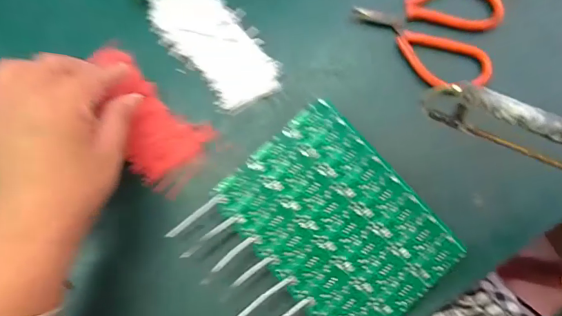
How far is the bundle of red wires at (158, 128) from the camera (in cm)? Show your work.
Endpoints: (88, 58), (199, 157)
True size ≈ 11.4 cm
Size in the image = √((199 - 88)² + (157 - 58)²) = 149 px
Focal length ≈ 380 px
Distance = focal length × true size / size in the image = 380 × 11.4 / 149 = 29.1 cm
